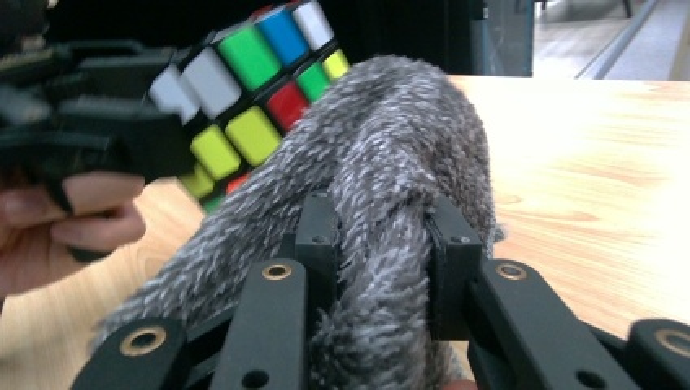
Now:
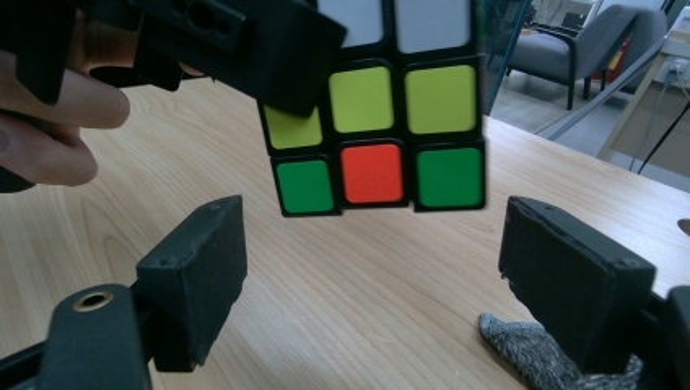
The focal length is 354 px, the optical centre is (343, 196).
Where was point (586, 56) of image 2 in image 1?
out of view
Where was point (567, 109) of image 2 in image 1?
[626, 18]
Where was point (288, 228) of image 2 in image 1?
hidden
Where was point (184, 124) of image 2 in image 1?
hidden
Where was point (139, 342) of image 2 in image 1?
on the gripper
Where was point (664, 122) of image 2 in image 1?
out of view
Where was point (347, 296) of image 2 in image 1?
hidden
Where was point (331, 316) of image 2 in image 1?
hidden
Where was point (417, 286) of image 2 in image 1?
hidden
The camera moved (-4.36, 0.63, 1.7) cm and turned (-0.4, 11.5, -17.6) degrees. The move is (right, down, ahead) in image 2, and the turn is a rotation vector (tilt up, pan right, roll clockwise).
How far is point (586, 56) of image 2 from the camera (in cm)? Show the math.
Same point in image 1: out of view, so can't triangulate
Depth ~ 279.8 cm
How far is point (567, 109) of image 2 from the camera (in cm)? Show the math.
Same point in image 1: (626, 18)
Lens distortion: small
With the camera's turn undone = (626, 18) rotated by (0.4, -11.5, 17.6) degrees = (559, 111)
Parallax in x = 559 - 567 = -8 px, too small to triangulate
Depth ~ 279.3 cm
